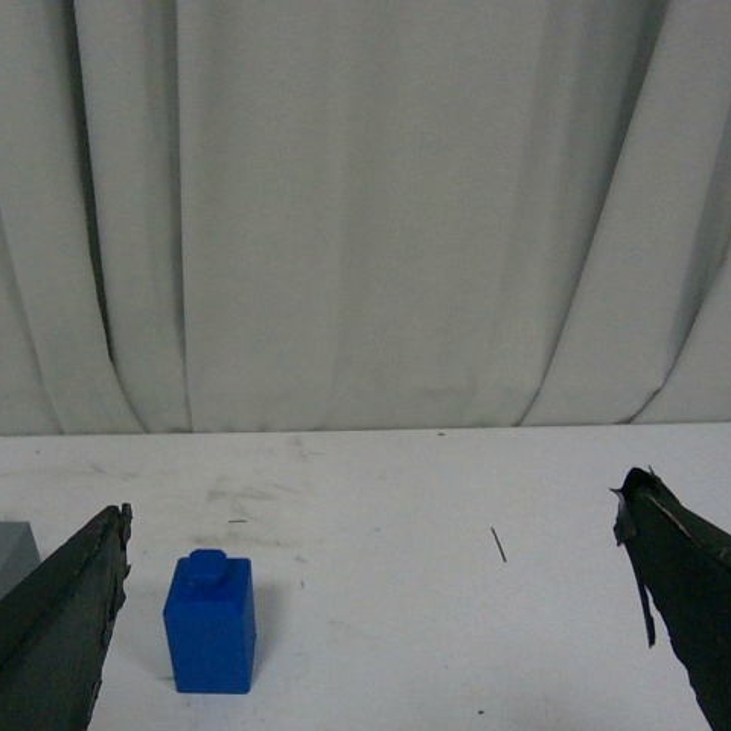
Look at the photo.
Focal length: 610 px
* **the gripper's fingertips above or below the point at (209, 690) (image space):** above
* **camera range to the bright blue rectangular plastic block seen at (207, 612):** 33.6 centimetres
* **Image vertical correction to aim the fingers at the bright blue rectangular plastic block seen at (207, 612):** down
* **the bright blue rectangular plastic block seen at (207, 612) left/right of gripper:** left
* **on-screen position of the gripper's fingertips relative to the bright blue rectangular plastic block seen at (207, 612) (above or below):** above
